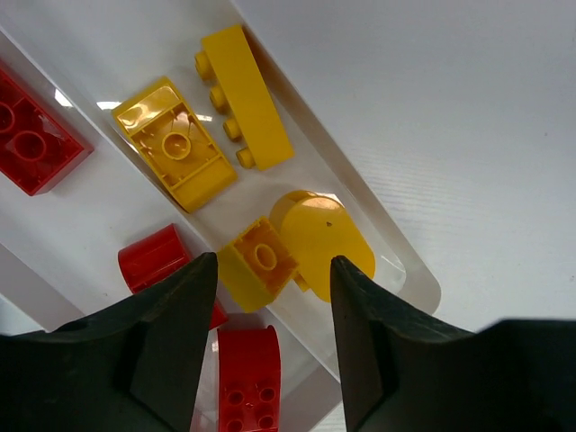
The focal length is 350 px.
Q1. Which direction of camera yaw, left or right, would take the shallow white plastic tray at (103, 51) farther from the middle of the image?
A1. right

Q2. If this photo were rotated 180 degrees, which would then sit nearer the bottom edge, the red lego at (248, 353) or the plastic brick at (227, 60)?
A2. the plastic brick

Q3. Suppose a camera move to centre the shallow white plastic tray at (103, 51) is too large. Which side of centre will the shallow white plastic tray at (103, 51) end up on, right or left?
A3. right

